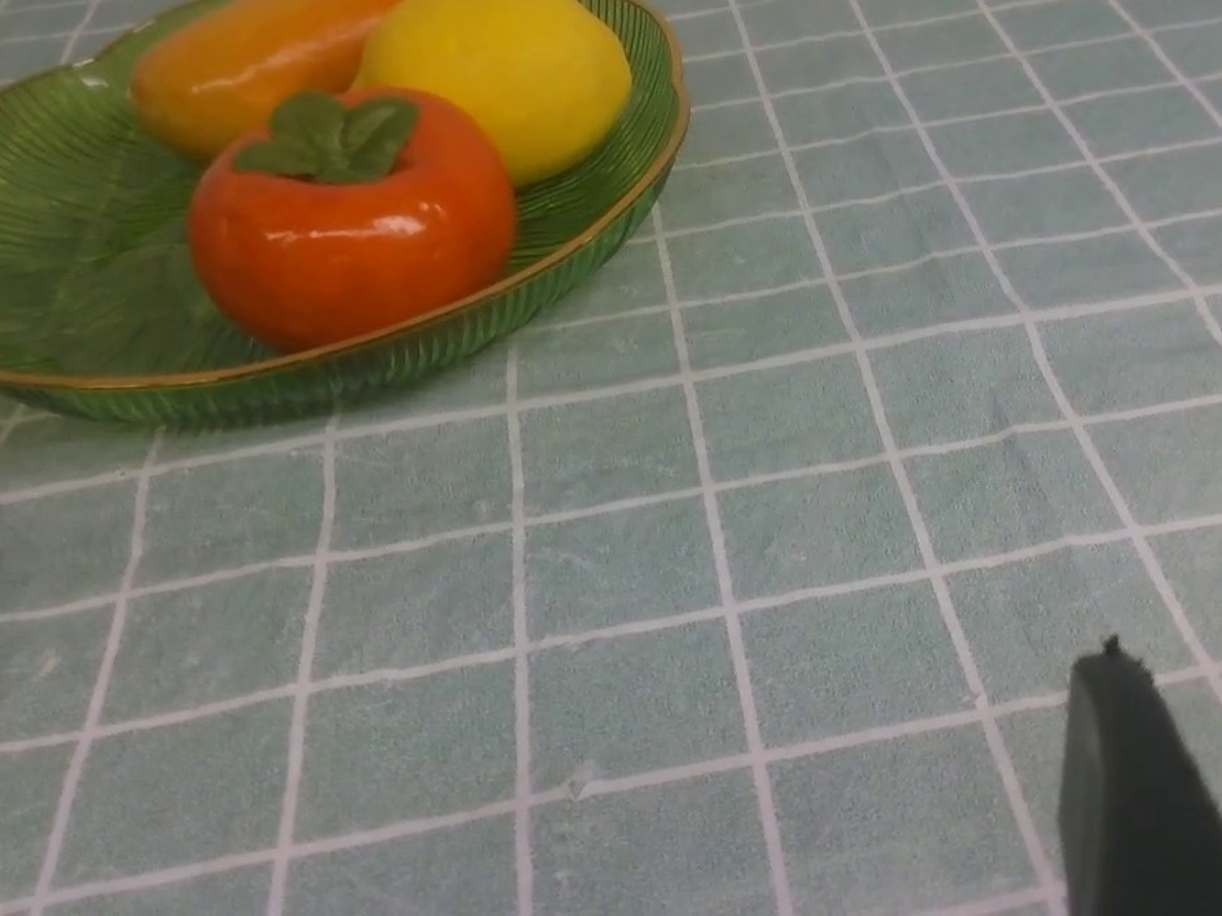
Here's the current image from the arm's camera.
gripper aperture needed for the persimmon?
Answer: 8.4 centimeters
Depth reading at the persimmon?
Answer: 31.4 centimeters
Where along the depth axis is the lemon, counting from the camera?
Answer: 37.3 centimeters
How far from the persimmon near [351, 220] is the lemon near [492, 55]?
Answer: 8.7 centimeters
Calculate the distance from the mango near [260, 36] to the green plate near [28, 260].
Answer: 10.5 centimeters
